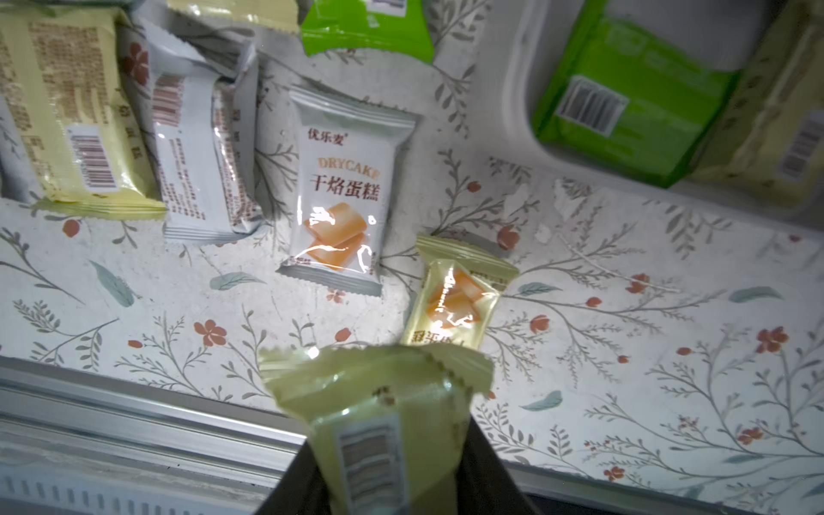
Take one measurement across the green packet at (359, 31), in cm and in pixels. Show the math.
Real size ≈ 5.1 cm
Endpoints: (301, 31), (428, 31)
Size in pixels = 428 - 301 = 127 px
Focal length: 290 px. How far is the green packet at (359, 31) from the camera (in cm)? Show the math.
Depth = focal length · real size / size in pixels = 290 · 5.1 / 127 = 11.6 cm
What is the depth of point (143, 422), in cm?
20.2
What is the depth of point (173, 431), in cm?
20.5
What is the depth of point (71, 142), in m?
0.122
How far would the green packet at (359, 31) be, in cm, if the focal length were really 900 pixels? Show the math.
Depth = focal length · real size / size in pixels = 900 · 5.1 / 127 = 36.1 cm
